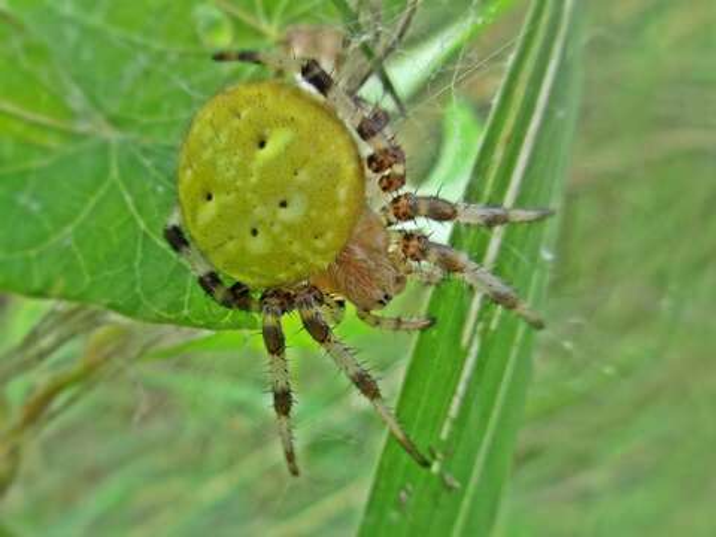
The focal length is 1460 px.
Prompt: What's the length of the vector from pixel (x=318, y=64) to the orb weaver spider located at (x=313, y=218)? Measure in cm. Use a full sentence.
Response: The orb weaver spider located at (x=313, y=218) lies at a distance from pixel (x=318, y=64) of about 1.0 centimetres.

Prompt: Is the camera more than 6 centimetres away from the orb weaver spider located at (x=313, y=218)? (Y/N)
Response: Y

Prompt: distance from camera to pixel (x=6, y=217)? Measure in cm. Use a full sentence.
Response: Seen from the camera, pixel (x=6, y=217) lies at a depth of 9.9 centimetres.

